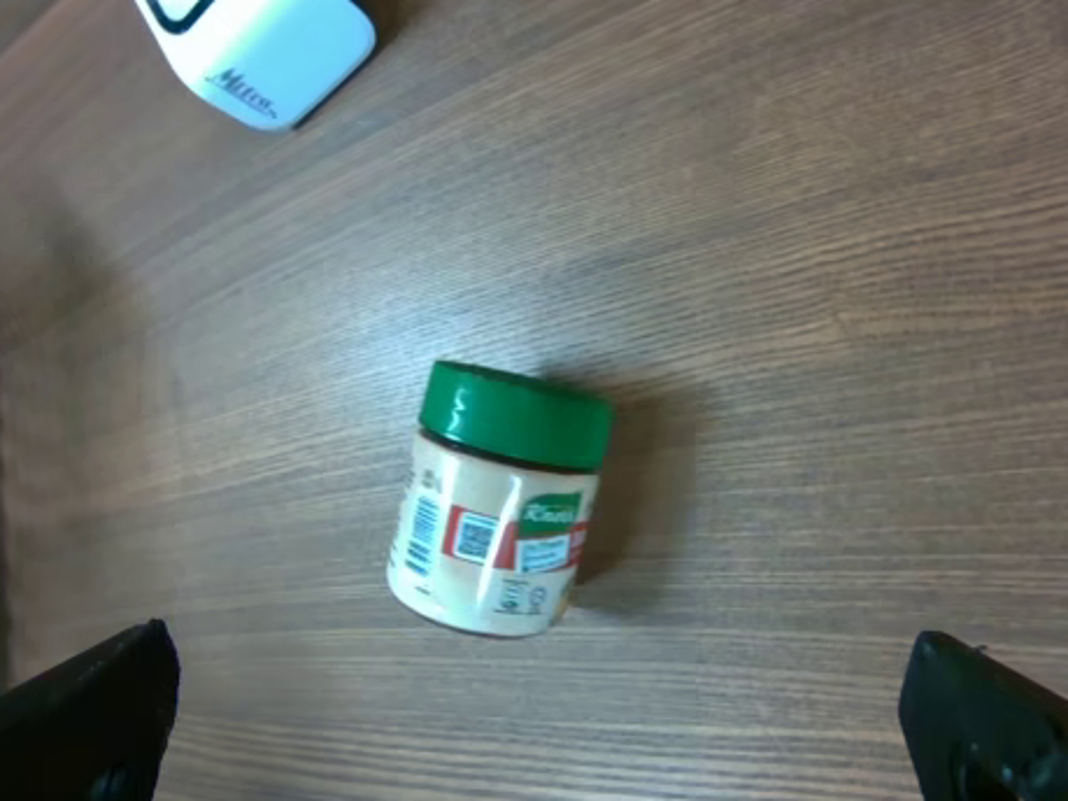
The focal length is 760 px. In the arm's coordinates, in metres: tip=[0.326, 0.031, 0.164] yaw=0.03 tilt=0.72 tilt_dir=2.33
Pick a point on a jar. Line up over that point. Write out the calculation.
Jar: at (496, 532)
Where the gripper would land: (817, 537)
Error right in the image ≈ -0.087 m
Error up in the image ≈ 0.003 m
Image right, in the arm's axes = (cos(yaw), sin(yaw)) = (cos(0.03), sin(0.03)) = (1.000, 0.030)
Image up, in the arm's axes = (-sin(yaw), cos(yaw)) = (-0.030, 1.000)
Move = error right × image right + error up × image up = -0.087 × (1.000, 0.030) + 0.003 × (-0.030, 1.000) = (-0.087, 0.000) m
Target = tip + move = (0.326, 0.031) + (-0.087, 0.000) = (0.239, 0.031) m
Length of the move = √((-0.087)² + 0.000²) = 0.087 m
Lined up to begin with (within 0.02 m)? 0.087 ≥ 0.02, so no
